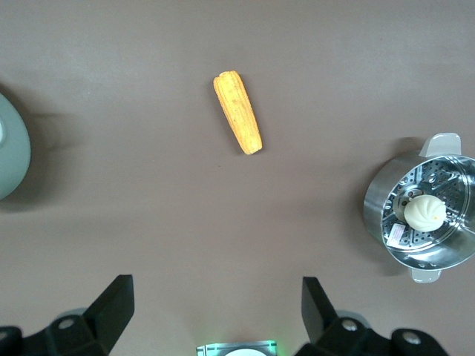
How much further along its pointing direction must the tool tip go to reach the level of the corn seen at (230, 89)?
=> around 361 mm
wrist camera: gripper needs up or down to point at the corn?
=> up
